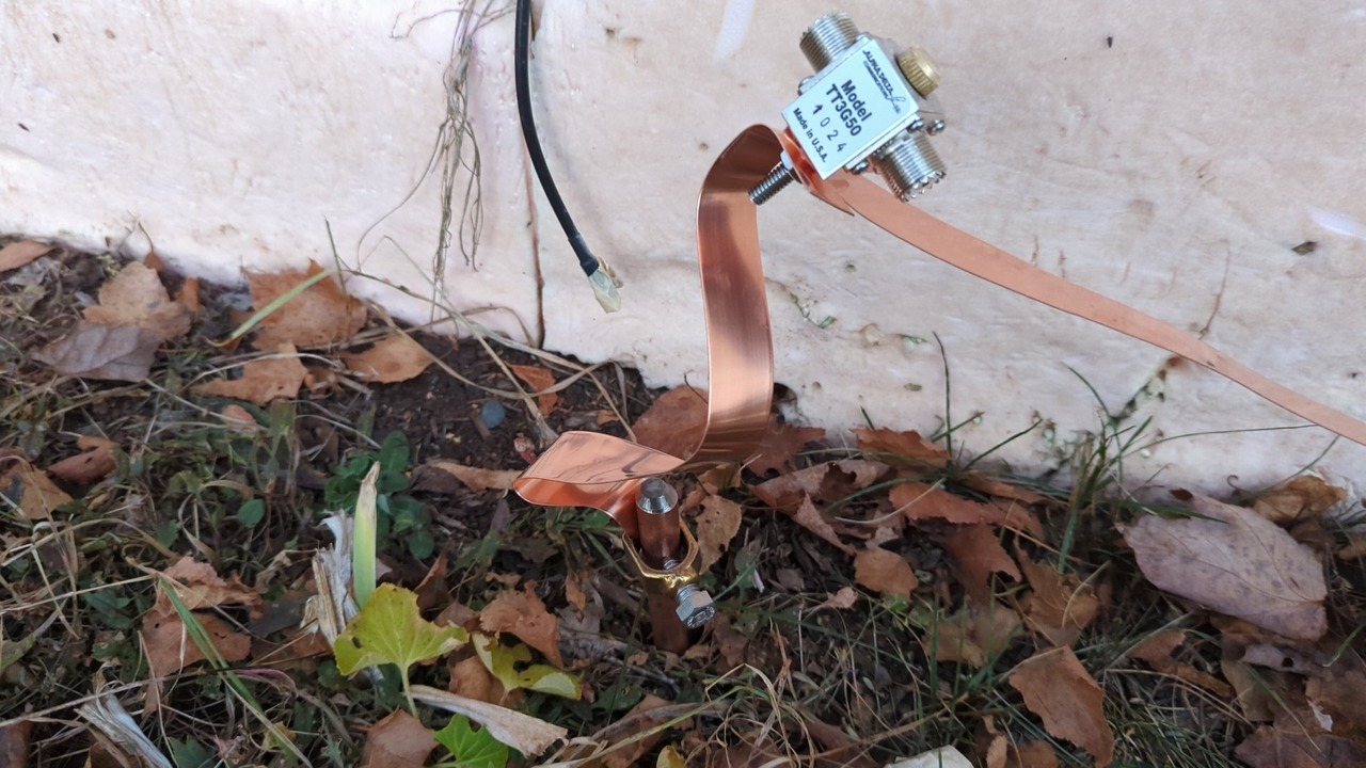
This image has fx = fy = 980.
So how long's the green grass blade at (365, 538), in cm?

It measures roughly 6.0 cm.

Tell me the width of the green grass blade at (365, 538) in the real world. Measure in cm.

Probably around 1.0 cm.

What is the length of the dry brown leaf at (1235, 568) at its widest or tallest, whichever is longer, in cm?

9.1 cm end to end.

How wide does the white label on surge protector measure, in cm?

3.5 cm, roughly.

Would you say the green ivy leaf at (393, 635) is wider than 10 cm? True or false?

false

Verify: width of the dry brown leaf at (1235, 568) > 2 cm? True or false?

true

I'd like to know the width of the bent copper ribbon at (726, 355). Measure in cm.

It's about 2.3 cm across.

